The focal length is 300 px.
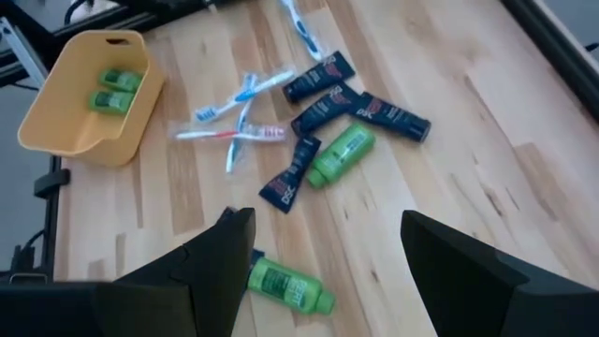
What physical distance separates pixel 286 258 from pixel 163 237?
175mm

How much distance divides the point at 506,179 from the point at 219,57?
452mm

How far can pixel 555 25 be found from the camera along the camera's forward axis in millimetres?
389

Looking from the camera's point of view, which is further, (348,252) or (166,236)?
(166,236)

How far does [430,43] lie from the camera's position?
0.43m

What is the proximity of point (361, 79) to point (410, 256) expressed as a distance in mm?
377

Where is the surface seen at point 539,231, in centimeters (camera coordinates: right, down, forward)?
(25.5, 6.6, 32.1)

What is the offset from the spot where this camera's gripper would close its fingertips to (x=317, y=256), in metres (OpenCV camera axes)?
(0.010, 0.084, 0.249)

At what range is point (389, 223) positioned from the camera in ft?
1.17

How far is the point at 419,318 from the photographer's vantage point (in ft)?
1.03

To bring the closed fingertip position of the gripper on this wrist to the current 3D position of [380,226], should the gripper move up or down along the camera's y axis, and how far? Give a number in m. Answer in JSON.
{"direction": "down", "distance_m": 0.047}

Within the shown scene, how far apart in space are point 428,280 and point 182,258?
0.221 ft

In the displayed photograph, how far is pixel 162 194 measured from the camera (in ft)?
1.42

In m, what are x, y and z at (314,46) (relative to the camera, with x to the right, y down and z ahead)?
(0.023, -0.191, 0.469)

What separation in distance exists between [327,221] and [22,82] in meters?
0.64

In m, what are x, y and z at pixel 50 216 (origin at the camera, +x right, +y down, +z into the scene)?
(-0.381, 0.071, 0.458)

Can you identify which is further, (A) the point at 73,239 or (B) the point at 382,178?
(A) the point at 73,239

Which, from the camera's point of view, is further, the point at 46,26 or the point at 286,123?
the point at 46,26

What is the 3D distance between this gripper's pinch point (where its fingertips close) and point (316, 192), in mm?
279

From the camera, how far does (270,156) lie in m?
0.42

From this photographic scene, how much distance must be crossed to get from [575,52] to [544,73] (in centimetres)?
3.6

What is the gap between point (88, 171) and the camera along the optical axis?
1.556ft

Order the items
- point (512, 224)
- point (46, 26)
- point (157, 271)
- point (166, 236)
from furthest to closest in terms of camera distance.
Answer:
1. point (46, 26)
2. point (166, 236)
3. point (512, 224)
4. point (157, 271)

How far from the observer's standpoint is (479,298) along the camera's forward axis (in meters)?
0.07

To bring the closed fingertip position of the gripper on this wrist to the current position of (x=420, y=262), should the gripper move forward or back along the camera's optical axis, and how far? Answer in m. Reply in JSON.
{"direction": "back", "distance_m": 0.018}

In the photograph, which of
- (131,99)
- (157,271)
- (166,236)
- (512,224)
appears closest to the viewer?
(157,271)

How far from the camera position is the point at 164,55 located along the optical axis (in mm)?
536
